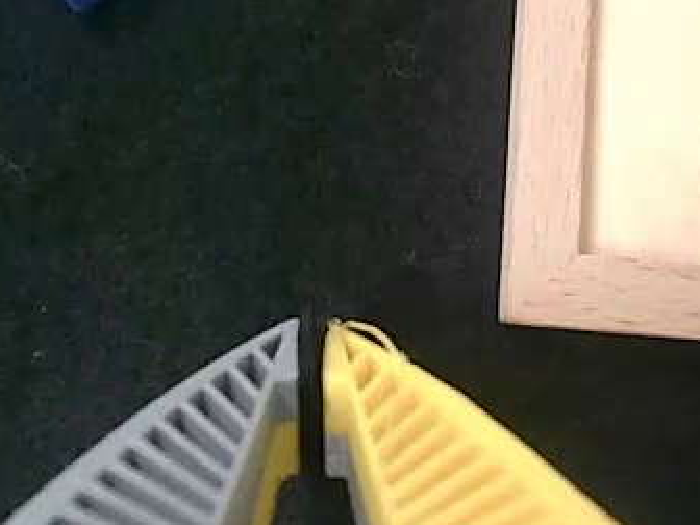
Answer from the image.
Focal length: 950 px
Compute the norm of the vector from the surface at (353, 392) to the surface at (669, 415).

0.049 metres.

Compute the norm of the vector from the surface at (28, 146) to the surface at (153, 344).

0.035 metres.

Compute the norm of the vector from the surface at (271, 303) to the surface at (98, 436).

0.031 metres.

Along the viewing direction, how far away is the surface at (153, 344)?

0.139 metres.

